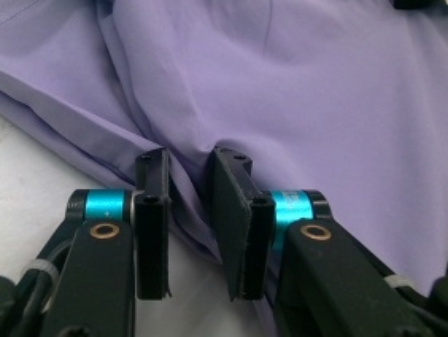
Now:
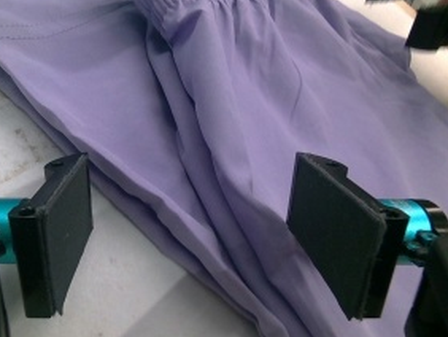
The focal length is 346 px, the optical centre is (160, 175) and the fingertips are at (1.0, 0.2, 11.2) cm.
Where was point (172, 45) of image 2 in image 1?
[112, 4]
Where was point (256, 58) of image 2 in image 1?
out of view
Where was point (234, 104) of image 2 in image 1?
[172, 57]
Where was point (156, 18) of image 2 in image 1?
out of view
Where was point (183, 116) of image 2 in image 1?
[125, 76]
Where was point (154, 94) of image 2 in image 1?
[104, 56]
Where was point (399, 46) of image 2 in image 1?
out of view
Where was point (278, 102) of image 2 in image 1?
[249, 41]
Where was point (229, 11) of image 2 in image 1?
out of view
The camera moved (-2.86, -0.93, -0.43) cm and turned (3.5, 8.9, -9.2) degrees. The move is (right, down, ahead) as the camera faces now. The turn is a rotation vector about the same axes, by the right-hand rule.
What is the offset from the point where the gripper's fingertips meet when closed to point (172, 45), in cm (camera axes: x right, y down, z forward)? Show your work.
In image 1: (112, 4)
Lens distortion: small
Corrected for the turn = (112, 4) rotated by (-3.5, -8.9, 9.2) degrees = (85, 16)
Disparity in x = 85 − 172 = -87 px
Pixels from centre = 85 − 160 = -75 px
Depth = (focal length × move right − pixels from centre × move ahead) / disparity = (346 × (-2.86) − (-75) × (-0.43)) / (-87) = (-989.56 − 32.25) / (-87) = -1021.81 / (-87) = 11.7 cm
Right of the camera = (x − centre x) × depth / focal length = (172 − 160) × 11.7 / 346 = 0.4 cm
Down from the camera = (y − centre y) × depth / focal length = (45 − 175) × 11.7 / 346 = -4.4 cm
Offset = (right, down, depth) − fingertips = (0.4, -4.4, 11.7) − (1.0, 0.2, 11.2) = (-0.6, -4.6, 0.5) cm
Between the fingers? no
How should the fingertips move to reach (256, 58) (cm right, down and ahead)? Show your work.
In image 1: out of view, so can't triangulate
Estimated depth ≈ 15.7 cm
Right of the camera = (x − centre x) × depth / focal length = (256 − 160) × 15.7 / 346 = 4.4 cm
Down from the camera = (y − centre y) × depth / focal length = (58 − 175) × 15.7 / 346 = -5.3 cm
Offset = (right, down, depth) − fingertips = (4.4, -5.3, 15.7) − (1.0, 0.2, 11.2) = (3.4, -5.5, 4.5) cm
Between the fingers? no
